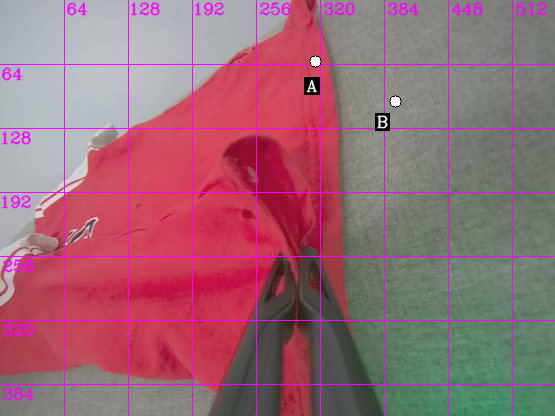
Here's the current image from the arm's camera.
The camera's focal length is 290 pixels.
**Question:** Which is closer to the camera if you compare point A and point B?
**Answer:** point B

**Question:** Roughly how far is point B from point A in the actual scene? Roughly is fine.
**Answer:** about 7 centimeters

